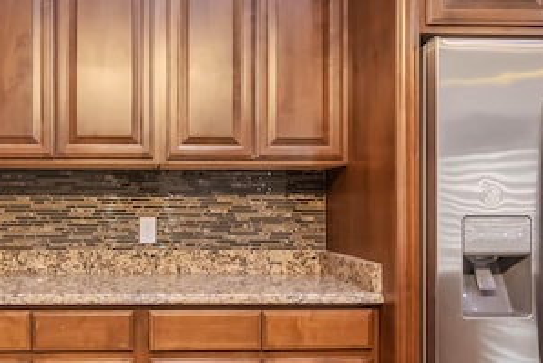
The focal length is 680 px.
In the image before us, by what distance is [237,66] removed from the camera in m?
2.76

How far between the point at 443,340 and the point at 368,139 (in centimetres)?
76

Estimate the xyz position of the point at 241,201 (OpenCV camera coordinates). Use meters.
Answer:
(-0.14, 0.09, 3.09)

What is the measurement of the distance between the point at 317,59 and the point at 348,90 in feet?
0.58

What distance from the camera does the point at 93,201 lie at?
9.78ft

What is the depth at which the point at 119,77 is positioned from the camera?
8.79ft

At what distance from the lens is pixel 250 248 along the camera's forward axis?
308cm

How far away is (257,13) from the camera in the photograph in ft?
9.10

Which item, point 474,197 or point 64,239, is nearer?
point 474,197

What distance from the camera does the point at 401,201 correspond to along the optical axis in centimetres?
231

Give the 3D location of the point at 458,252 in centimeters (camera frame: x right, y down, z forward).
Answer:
(58, 23, 226)

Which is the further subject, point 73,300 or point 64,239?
point 64,239

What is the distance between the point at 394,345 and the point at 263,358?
17.6 inches

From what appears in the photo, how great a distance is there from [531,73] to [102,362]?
1701 millimetres

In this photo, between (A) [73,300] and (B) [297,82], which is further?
(B) [297,82]

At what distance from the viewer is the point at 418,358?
7.58 feet

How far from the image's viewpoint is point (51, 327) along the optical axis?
2287 millimetres

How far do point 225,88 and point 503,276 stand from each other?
1.23m

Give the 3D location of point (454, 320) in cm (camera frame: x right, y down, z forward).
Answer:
(57, 44, 226)

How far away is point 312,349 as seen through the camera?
8.01 ft

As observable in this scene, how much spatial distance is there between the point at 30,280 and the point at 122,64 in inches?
37.6
